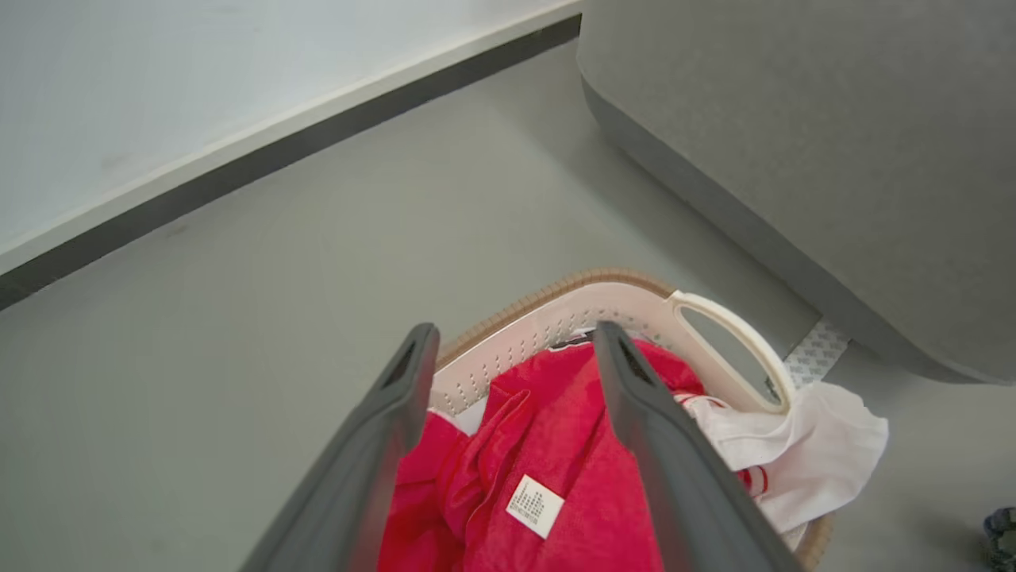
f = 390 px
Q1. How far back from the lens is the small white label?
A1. 0.258 m

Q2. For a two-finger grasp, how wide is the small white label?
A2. 0.032 m

